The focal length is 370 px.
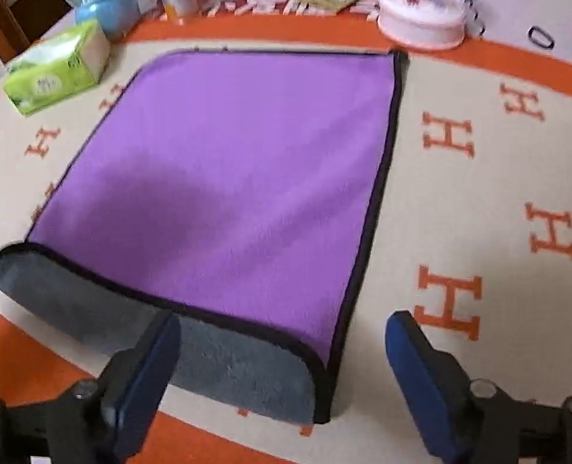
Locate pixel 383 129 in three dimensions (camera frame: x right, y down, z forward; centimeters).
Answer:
(8.0, -8.4, 28.4)

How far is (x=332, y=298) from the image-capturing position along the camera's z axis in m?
0.224

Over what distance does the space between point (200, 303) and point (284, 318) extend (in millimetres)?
57

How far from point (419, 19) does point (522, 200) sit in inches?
8.49

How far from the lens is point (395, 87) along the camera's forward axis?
0.304 meters

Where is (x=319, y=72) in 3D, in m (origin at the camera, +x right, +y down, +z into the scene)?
(0.033, -0.154, 0.327)

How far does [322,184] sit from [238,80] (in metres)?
0.154

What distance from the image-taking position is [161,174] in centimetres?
29.0

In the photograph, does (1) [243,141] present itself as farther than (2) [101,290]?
Yes

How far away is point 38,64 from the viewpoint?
0.335 metres

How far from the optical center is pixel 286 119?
301 millimetres

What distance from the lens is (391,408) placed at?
18.9 cm

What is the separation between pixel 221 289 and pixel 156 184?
112 millimetres

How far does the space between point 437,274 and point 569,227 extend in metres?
0.130

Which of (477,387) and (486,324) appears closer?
(477,387)

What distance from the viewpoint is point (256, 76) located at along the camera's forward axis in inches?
13.18

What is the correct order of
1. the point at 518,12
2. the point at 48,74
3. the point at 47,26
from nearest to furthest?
the point at 48,74 → the point at 518,12 → the point at 47,26

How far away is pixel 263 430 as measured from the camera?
0.192 m

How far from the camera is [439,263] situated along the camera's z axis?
22.8 cm

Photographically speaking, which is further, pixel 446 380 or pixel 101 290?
pixel 101 290

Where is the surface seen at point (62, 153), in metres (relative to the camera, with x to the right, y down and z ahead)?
(-0.241, -0.083, 0.332)

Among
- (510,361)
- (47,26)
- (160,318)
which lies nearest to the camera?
(160,318)

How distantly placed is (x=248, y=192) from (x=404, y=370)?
197 millimetres
